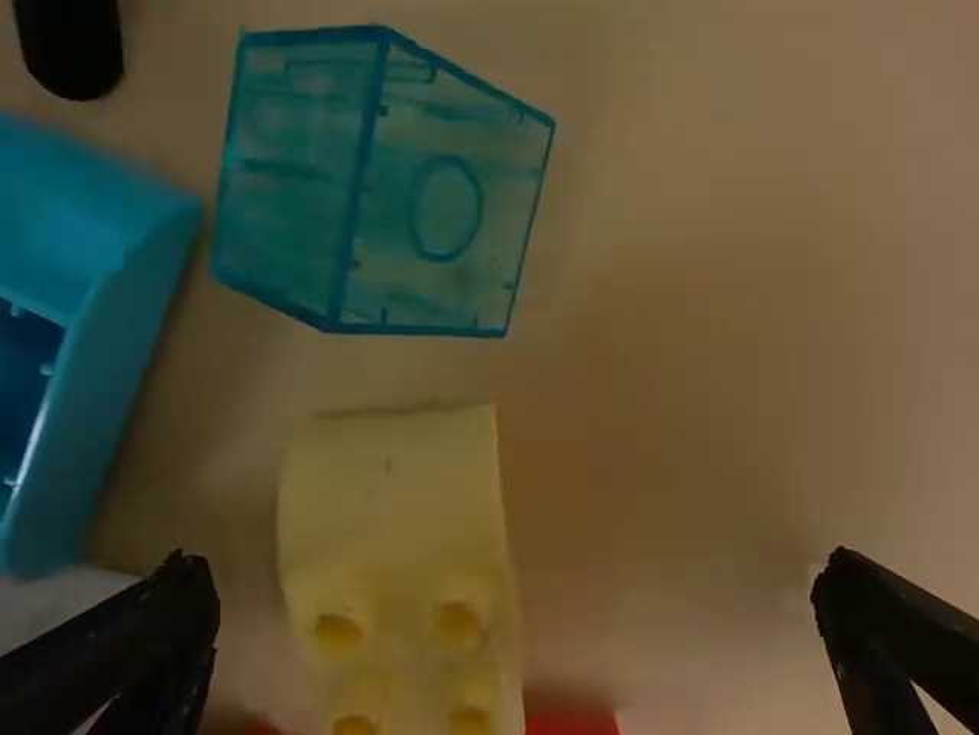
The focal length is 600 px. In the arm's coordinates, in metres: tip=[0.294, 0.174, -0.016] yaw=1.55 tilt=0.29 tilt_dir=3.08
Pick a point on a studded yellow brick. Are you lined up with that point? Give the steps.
Studded yellow brick: pixel (395, 513)
Going straight down, the gripper lands at: (505, 590)
Error right in the picture ≈ -0.016 m
Error up in the picture ≈ 0.014 m
Picture right, in the arm's axes = (cos(yaw), sin(yaw)) = (cos(1.55), sin(1.55)) = (0.021, 1.000)
Picture up, in the arm's axes = (-sin(yaw), cos(yaw)) = (-1.000, 0.021)
Move = error right × picture right + error up × picture up = -0.016 × (0.021, 1.000) + 0.014 × (-1.000, 0.021) = (-0.014, -0.016) m
Goal = tip + move = (0.294, 0.174) + (-0.014, -0.016) = (0.280, 0.158) m
Distance to move = √((-0.014)² + (-0.016)²) = 0.021 m
Lined up (within 0.02 m)? 0.021 ≥ 0.02, so no
